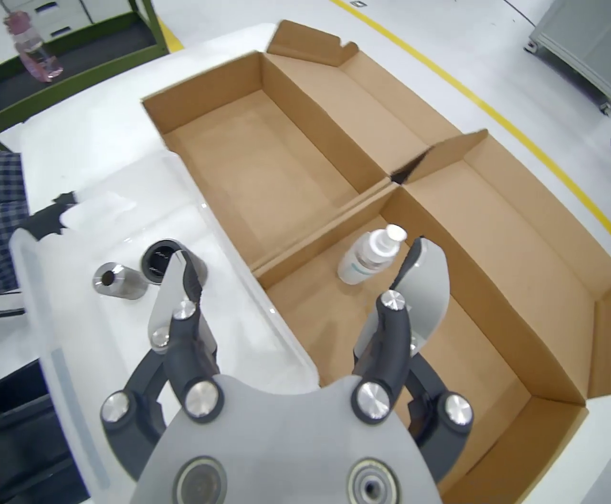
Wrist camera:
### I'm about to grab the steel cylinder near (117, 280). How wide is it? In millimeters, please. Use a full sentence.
Edge to edge, the steel cylinder near (117, 280) spans 38 millimeters.

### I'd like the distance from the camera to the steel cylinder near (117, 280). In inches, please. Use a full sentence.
From the viewpoint of this photo, the steel cylinder near (117, 280) is 9.8 inches away.

